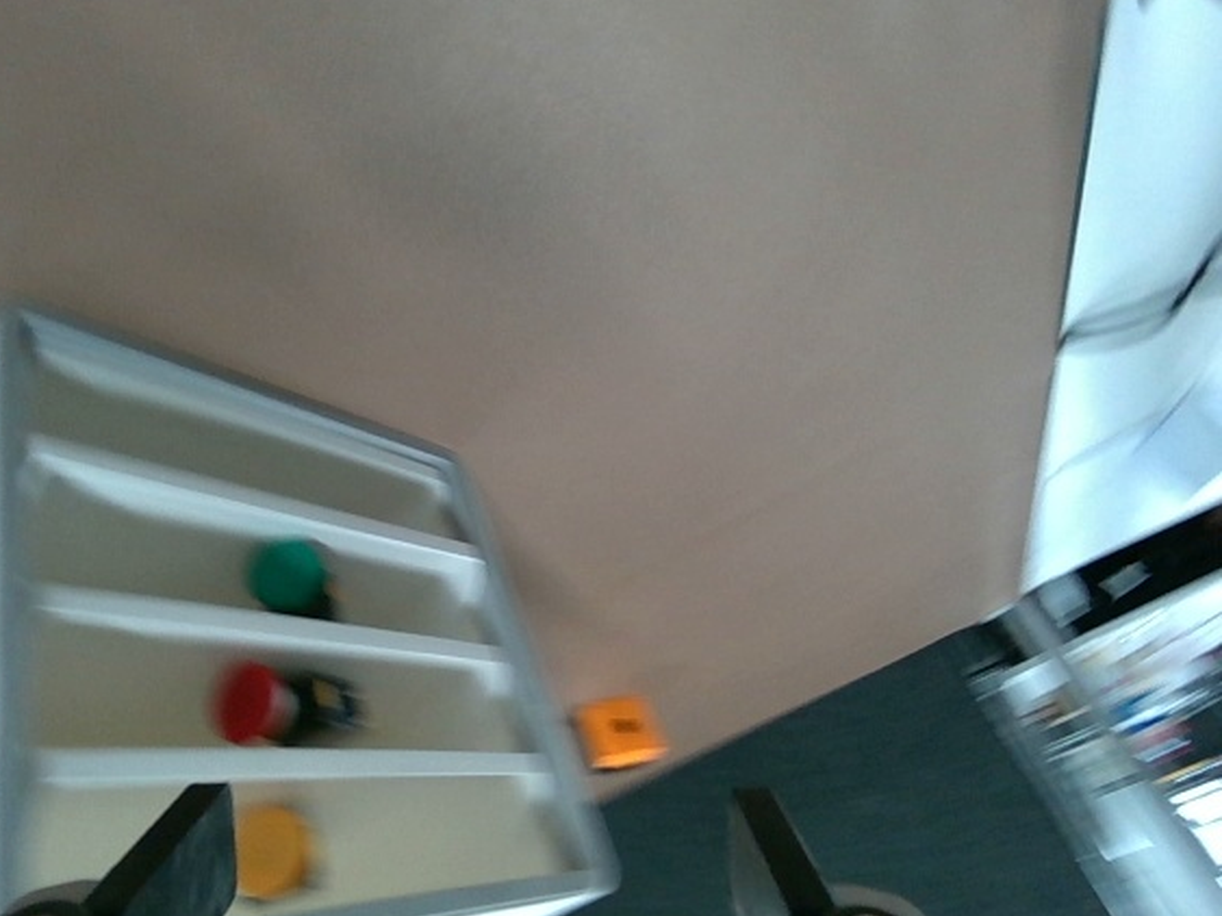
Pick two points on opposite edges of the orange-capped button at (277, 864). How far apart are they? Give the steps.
Real span: about 4.1 cm
Edge pixels: (277, 802), (277, 899)
Span in pixels = 899 - 802 = 97 px
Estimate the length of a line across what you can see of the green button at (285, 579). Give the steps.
Real span: about 4.4 cm
Edge pixels: (246, 579), (331, 579)
Span in pixels = 331 - 246 = 85 px
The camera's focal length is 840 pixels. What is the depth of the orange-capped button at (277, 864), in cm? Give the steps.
Depth = focal length * real span / span in pixels = 840 * 4.1 / 97 = 35.5 cm
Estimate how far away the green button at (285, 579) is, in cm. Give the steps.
Depth = focal length * real span / span in pixels = 840 * 4.4 / 85 = 43.5 cm
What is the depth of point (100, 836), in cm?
30.4
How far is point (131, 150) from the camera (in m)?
0.341
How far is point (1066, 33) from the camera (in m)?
0.449
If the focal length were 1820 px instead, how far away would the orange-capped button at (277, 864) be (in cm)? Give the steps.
Depth = focal length * real span / span in pixels = 1820 * 4.1 / 97 = 76.9 cm
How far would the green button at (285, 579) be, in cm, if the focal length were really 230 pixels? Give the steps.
Depth = focal length * real span / span in pixels = 230 * 4.4 / 85 = 11.9 cm
